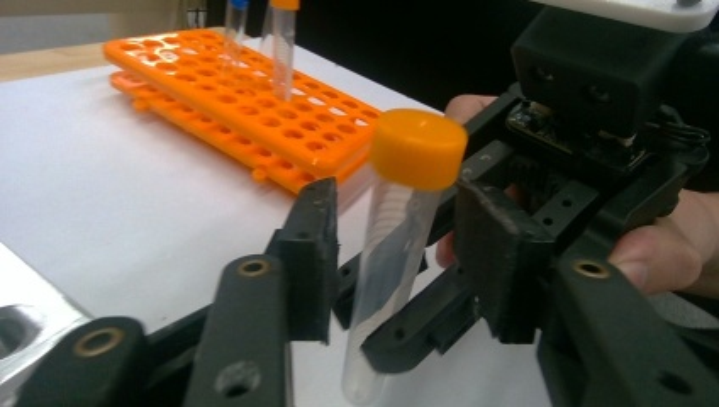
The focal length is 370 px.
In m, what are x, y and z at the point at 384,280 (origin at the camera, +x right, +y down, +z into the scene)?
(0.007, 0.021, 0.099)

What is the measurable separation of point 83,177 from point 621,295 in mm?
315

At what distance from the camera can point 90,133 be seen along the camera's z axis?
0.300 meters

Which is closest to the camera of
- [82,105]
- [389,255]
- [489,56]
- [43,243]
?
[389,255]

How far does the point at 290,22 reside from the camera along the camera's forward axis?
0.287 m

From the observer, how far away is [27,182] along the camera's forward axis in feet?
0.806

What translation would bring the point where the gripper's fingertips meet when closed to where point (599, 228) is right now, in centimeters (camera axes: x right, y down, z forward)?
(6.5, 0.6, 0.2)

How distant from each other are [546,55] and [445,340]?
10.0cm

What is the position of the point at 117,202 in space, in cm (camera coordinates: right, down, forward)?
(-16.6, -0.1, 25.2)

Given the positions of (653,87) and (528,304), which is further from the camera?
(653,87)

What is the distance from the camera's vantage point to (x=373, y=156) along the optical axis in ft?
0.276

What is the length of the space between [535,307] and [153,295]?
20.2 cm

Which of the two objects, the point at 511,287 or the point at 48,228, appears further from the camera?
the point at 48,228

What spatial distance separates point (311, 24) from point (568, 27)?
1250 mm

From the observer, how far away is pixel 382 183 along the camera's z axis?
0.279ft

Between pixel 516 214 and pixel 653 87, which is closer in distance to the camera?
pixel 516 214

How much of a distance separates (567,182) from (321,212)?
94 millimetres

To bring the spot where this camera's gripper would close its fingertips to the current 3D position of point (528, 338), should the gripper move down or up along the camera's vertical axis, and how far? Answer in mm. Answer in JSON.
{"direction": "down", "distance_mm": 29}

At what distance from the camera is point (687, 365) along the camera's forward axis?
0.167ft

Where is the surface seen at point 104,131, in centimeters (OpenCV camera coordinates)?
(-21.4, -6.0, 30.6)

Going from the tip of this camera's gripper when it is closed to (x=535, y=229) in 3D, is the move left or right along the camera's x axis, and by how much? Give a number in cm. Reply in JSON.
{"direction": "right", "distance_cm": 2.8}

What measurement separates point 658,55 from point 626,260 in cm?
6.0

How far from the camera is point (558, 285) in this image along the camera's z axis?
0.234 feet

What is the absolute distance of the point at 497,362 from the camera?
0.229m

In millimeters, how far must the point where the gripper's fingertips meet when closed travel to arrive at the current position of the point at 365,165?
256

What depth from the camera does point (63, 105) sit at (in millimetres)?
318

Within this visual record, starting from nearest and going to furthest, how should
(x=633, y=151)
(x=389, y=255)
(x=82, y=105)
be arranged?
(x=389, y=255) → (x=633, y=151) → (x=82, y=105)
